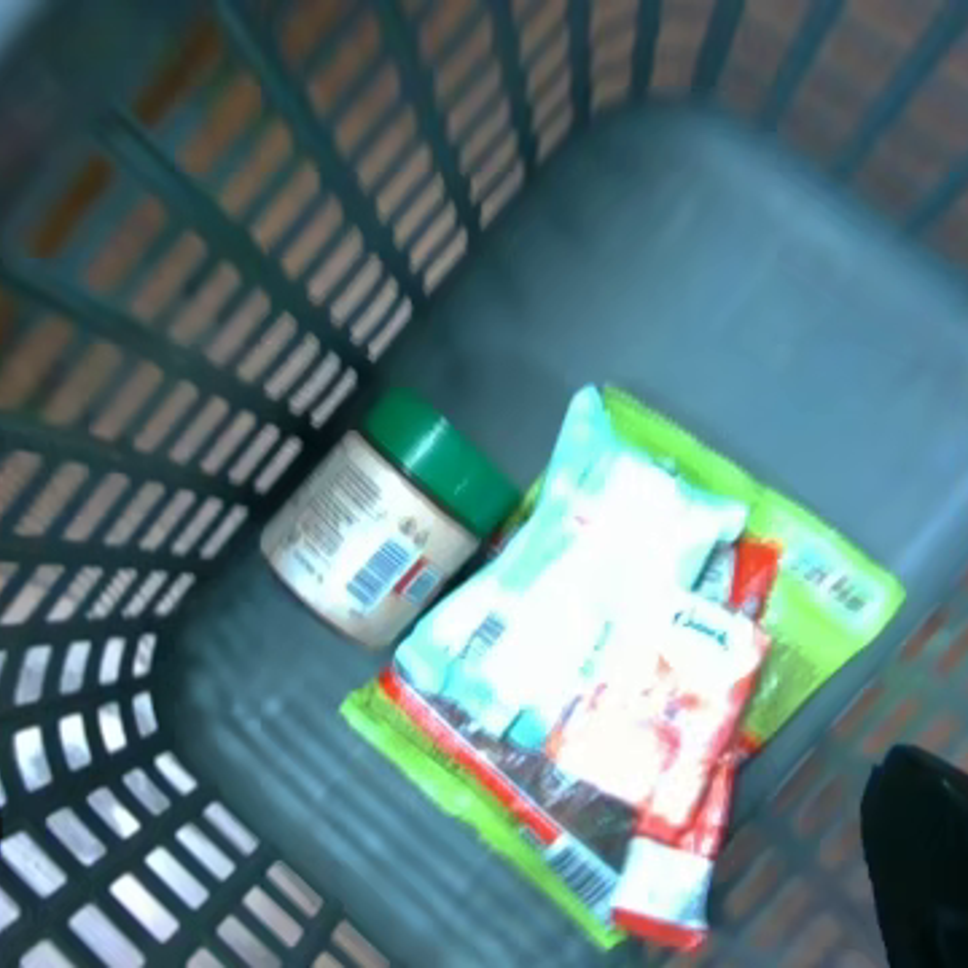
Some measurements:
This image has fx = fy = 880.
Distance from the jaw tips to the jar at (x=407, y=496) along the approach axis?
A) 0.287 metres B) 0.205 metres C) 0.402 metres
B) 0.205 metres
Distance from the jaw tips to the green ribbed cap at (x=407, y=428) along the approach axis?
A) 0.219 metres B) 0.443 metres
A) 0.219 metres
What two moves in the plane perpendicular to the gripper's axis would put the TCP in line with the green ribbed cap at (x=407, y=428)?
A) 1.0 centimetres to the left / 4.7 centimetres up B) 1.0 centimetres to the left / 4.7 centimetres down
B) 1.0 centimetres to the left / 4.7 centimetres down
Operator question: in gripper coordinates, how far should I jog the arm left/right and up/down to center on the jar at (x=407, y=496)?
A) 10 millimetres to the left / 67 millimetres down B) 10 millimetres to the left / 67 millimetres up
A) 10 millimetres to the left / 67 millimetres down
